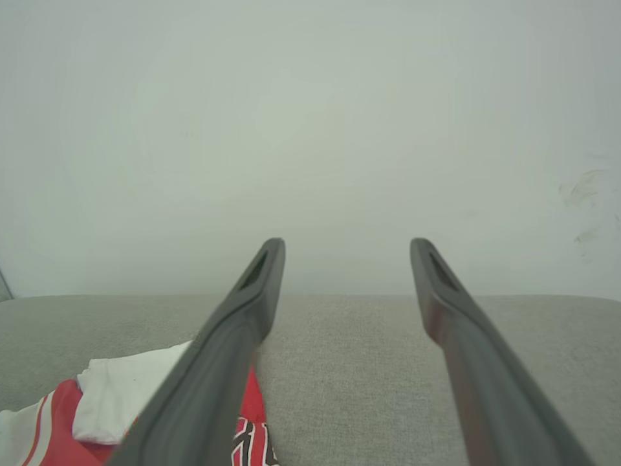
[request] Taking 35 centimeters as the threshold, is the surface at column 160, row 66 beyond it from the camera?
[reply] yes
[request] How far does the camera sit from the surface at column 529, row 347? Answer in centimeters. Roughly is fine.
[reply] Depth: 32 centimeters.
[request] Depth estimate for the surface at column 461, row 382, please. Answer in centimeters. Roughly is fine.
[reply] Depth: 7 centimeters.
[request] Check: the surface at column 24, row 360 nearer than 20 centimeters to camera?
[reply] no
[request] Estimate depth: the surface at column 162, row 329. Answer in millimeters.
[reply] The depth is 438 millimeters.
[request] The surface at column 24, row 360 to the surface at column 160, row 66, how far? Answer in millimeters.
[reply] Roughly 518 millimeters.
